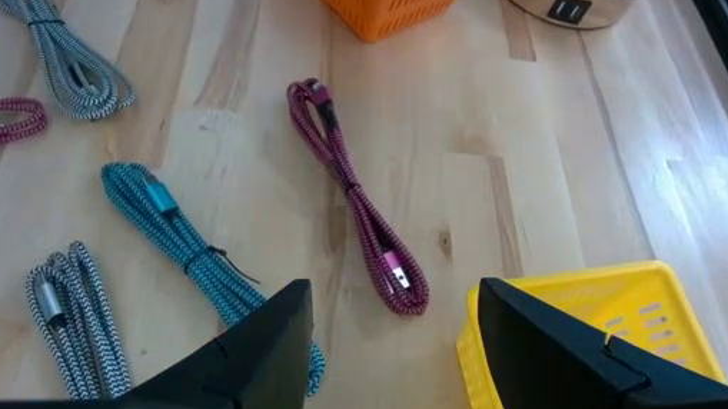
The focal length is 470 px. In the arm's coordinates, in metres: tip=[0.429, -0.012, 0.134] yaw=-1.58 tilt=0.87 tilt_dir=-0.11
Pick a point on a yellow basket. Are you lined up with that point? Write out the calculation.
Yellow basket: at (627, 298)
Going straight down, the gripper lands at: (350, 402)
Error right in the picture ≈ 0.147 m
Error up in the picture ≈ 0.051 m
Picture right, in the arm's axes = (cos(yaw), sin(yaw)) = (cos(-1.58), sin(-1.58)) = (-0.009, -1.000)
Picture up, in the arm's axes = (-sin(yaw), cos(yaw)) = (1.000, -0.009)
Move = error right × picture right + error up × picture up = 0.147 × (-0.009, -1.000) + 0.051 × (1.000, -0.009) = (0.050, -0.147) m
Target = tip + move = (0.429, -0.012) + (0.050, -0.147) = (0.479, -0.159) m
Distance to move = √(0.050² + (-0.147)²) = 0.155 m
Lined up (within 0.02 m)? 0.155 ≥ 0.02, so no
